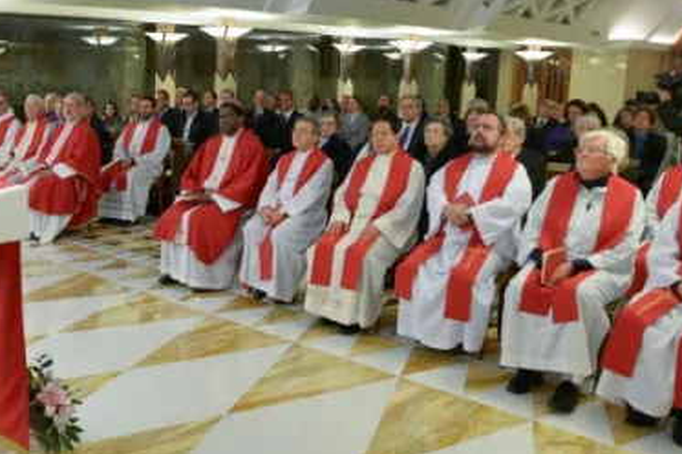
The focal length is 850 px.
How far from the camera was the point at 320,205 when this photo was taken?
6.39 m

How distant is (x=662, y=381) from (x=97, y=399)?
2738 mm

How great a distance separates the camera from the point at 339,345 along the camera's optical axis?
5.40 meters

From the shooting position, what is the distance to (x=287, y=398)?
443cm

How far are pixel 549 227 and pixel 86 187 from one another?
514 cm

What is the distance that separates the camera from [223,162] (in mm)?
6899

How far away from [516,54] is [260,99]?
41.3ft

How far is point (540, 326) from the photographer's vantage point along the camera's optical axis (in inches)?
184

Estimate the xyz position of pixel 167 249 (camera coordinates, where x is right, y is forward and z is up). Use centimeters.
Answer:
(-139, 668, -18)

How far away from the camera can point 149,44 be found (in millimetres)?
15929

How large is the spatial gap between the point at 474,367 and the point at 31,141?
5.91m

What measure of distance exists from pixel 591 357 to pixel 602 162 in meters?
1.09

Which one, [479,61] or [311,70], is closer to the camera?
[311,70]

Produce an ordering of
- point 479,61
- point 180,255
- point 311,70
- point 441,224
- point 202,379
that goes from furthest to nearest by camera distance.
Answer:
1. point 479,61
2. point 311,70
3. point 180,255
4. point 441,224
5. point 202,379

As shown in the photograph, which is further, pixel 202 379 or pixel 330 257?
pixel 330 257

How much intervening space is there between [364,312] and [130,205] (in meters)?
4.56

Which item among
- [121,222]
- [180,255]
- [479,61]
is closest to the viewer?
[180,255]

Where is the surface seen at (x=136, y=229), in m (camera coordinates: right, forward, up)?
(-2.26, 9.17, -0.03)

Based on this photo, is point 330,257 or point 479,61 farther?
point 479,61

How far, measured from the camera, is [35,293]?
625 cm

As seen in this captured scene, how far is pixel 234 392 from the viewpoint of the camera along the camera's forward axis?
175 inches

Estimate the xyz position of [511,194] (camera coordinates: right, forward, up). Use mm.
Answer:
(1017, 5314, 193)

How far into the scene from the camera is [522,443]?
160 inches
